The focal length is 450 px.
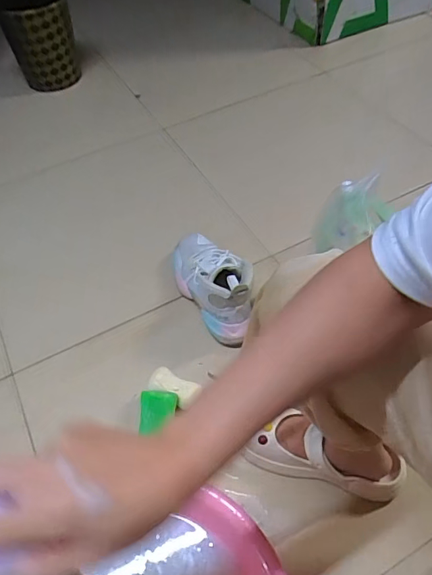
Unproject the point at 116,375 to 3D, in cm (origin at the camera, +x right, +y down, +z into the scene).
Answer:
(-20.4, 18.1, 92.6)

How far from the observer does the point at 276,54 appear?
1610 mm

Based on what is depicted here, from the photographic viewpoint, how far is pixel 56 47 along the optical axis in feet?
5.318

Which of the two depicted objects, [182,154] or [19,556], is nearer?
[19,556]

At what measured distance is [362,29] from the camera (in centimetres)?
166.8

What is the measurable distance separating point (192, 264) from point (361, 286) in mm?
675

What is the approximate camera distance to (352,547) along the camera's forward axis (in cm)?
68.5

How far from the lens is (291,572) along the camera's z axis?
66.2 cm

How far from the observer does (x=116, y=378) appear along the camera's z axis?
92.4cm

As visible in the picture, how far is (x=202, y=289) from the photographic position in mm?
866

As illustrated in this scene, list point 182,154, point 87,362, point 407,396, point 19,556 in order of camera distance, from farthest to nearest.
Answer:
point 182,154, point 87,362, point 407,396, point 19,556

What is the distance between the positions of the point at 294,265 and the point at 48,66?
160.7 centimetres

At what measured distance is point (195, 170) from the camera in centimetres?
134.8

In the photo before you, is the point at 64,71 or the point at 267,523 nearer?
the point at 267,523

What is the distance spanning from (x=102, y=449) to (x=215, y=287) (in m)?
0.560

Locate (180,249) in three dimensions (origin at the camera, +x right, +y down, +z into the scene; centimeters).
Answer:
(-8.0, -8.6, 102.3)

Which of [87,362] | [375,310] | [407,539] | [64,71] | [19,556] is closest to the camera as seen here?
[19,556]

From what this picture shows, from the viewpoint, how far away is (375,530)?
0.697m

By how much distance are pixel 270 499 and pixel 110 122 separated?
1.112 metres

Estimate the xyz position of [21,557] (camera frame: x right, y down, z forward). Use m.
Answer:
(-0.104, 0.145, 0.241)

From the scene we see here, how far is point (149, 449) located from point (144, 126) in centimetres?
118.3

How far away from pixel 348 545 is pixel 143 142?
112.8 cm

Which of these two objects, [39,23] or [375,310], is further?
[39,23]
